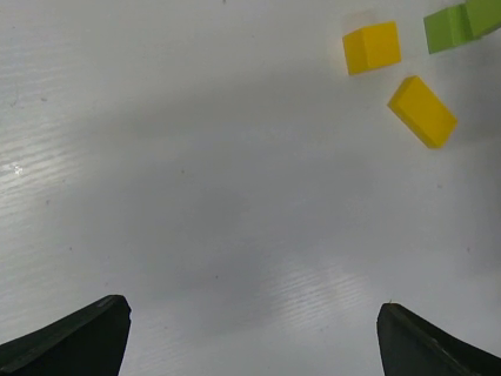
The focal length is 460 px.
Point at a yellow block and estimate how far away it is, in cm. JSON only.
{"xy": [414, 103], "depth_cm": 32.2}
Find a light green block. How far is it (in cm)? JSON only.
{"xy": [448, 29], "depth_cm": 30.8}
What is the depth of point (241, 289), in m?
0.312
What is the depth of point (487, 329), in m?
0.403
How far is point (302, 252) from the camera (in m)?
0.323
